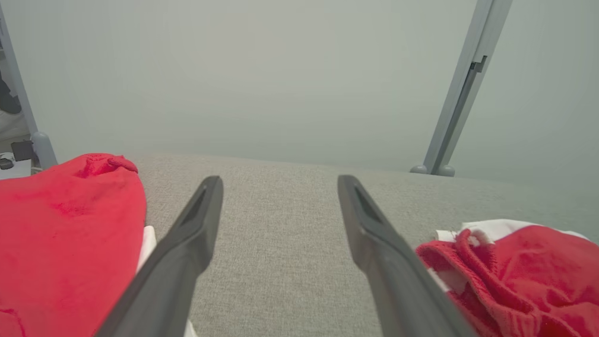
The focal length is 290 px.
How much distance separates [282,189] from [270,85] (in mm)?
359

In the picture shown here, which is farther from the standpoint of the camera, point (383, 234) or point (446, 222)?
point (446, 222)

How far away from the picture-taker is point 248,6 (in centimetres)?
56.0

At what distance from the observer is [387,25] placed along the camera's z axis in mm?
576

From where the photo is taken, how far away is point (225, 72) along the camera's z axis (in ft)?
2.042

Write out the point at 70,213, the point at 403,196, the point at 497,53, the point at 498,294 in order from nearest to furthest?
the point at 498,294, the point at 70,213, the point at 403,196, the point at 497,53

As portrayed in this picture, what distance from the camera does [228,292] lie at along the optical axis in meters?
0.211

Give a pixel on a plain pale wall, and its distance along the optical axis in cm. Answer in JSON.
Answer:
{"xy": [287, 27], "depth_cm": 58.0}

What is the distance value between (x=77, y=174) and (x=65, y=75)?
51.5 centimetres

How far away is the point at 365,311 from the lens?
0.207 meters

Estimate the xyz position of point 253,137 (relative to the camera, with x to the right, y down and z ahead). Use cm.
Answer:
(-11.0, -7.5, 69.7)

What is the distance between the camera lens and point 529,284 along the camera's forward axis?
203 mm

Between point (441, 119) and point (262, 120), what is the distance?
1.344ft

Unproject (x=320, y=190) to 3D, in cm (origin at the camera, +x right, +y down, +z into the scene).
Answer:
(2.4, 2.7, 34.9)

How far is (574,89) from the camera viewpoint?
63.6 cm

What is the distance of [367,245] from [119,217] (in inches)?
9.74

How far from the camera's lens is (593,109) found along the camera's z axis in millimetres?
657

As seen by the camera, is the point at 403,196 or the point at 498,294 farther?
the point at 403,196

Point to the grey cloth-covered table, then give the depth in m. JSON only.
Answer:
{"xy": [287, 222], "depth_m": 0.286}

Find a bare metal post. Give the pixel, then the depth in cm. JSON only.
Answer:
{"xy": [463, 86], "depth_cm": 64.4}
